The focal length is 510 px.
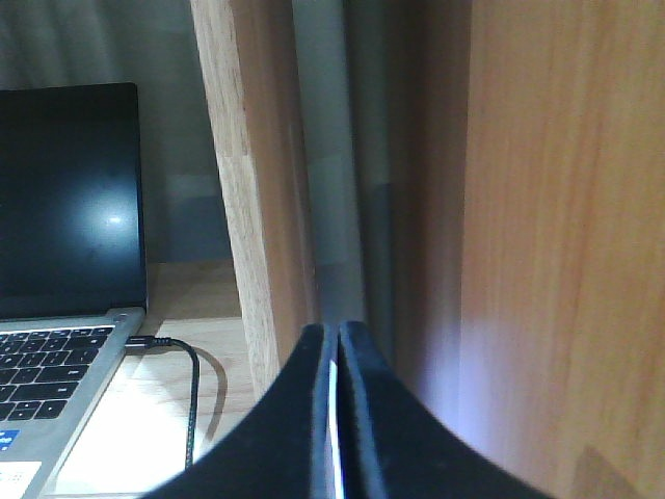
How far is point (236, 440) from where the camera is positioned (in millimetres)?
70

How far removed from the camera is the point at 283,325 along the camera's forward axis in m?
0.30

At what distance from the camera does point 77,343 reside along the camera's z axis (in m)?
0.43

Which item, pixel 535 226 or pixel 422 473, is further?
pixel 535 226

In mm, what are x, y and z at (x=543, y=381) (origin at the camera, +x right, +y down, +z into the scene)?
(100, 71, 244)

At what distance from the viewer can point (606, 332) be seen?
0.19 meters

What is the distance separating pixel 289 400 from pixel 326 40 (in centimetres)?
51.8

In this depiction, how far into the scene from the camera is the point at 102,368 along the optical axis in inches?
15.50

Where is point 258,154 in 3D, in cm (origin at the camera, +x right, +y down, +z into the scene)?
(-3.6, -3.9, 25.5)

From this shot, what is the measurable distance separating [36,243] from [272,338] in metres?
0.32

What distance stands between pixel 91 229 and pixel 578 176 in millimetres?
429

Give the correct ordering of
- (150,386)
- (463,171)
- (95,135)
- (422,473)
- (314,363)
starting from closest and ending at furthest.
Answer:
(422,473) < (314,363) < (463,171) < (150,386) < (95,135)

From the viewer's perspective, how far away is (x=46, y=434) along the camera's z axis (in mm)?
336

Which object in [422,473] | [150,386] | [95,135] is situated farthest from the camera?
[95,135]

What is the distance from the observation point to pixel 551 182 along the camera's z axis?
0.23 m

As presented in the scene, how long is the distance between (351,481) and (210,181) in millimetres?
553

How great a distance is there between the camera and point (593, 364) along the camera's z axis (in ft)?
0.67

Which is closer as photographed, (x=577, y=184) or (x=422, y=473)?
(x=422, y=473)

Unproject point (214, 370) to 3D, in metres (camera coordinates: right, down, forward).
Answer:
(-0.091, 0.108, 0.401)

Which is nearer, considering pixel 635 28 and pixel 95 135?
pixel 635 28

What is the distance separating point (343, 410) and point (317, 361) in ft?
0.03

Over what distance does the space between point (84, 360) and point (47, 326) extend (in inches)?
3.14

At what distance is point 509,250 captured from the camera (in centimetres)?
28.5
